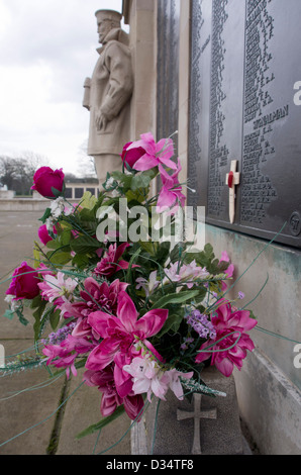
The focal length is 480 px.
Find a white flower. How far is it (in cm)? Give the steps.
Location: (155, 378)
Edge pixels: (123, 368), (182, 388)
Size in pixels = sqrt((182 - 123)^2 + (388 - 368)^2) = 62 px
Actual size: about 8.4 cm
Depth = focal length * actual size / size in pixels = 480 * 8.4 / 62 = 65.0 cm
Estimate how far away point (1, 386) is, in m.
1.202
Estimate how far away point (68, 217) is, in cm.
82.4
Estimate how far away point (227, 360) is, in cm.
76.3
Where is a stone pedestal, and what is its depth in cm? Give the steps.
Location: (194, 429)
Edge pixels: (132, 441), (237, 409)
Size in pixels = sqrt((237 - 132)^2 + (441 - 409)^2) = 110 px
Actual size: about 20.3 cm
Depth = focal length * actual size / size in pixels = 480 * 20.3 / 110 = 88.6 cm
